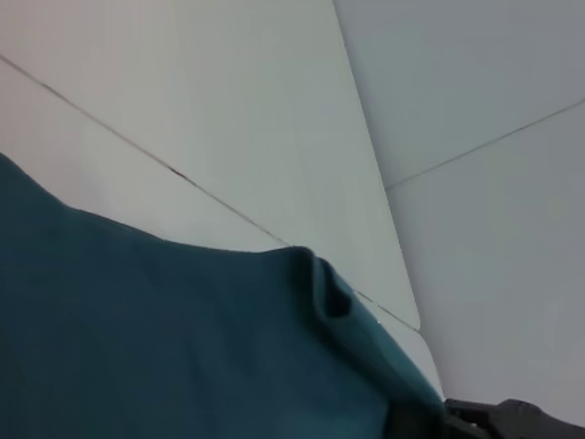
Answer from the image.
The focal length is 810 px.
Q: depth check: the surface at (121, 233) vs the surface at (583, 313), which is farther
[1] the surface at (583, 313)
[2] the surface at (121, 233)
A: [1]
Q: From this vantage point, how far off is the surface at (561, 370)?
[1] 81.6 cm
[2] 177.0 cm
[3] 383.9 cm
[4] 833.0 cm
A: [1]
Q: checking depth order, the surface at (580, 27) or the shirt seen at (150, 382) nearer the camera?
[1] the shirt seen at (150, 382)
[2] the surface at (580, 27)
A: [1]
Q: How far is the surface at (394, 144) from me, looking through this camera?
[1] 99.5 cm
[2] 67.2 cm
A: [1]
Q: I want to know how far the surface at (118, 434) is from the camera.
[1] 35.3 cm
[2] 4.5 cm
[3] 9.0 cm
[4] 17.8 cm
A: [1]
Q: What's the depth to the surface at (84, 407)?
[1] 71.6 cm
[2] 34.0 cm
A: [2]
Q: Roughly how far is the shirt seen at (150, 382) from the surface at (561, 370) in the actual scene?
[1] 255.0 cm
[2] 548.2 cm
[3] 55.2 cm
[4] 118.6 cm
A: [3]
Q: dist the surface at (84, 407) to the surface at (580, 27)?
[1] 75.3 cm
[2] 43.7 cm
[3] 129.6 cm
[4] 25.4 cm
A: [1]
